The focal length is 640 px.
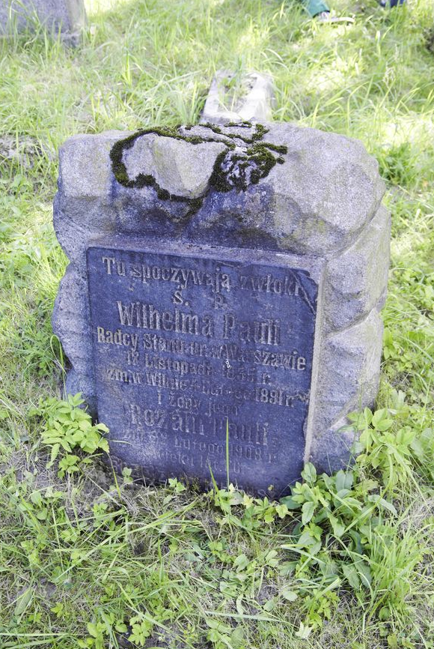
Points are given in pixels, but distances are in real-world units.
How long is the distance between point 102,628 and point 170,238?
1220mm

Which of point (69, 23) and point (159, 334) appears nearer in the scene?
point (159, 334)

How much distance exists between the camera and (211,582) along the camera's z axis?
2.05 meters

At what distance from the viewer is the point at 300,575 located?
203 centimetres

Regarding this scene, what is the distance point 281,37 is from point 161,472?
12.3ft

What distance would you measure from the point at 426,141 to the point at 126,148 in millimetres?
2542

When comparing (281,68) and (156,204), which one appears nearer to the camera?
(156,204)

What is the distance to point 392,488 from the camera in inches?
83.8

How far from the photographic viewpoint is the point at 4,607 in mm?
2017

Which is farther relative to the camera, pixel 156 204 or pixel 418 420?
pixel 418 420

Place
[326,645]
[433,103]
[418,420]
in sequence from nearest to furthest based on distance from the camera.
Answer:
[326,645]
[418,420]
[433,103]

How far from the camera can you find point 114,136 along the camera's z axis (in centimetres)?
212

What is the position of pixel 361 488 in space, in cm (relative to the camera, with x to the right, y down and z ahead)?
(48, 55, 213)

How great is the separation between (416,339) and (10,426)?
1.73m

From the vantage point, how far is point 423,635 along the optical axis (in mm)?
1917

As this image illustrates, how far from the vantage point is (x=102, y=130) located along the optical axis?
12.8 ft

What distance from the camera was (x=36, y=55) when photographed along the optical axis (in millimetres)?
4413

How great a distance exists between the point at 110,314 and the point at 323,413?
2.64 ft

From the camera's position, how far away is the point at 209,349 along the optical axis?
6.97 ft

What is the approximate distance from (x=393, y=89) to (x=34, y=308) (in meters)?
2.99

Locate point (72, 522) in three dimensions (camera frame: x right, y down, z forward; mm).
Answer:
(-505, 690, 2220)

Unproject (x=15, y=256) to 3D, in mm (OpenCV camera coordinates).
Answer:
(-1028, -345, 3239)

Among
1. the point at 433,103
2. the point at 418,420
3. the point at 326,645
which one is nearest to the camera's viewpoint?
the point at 326,645
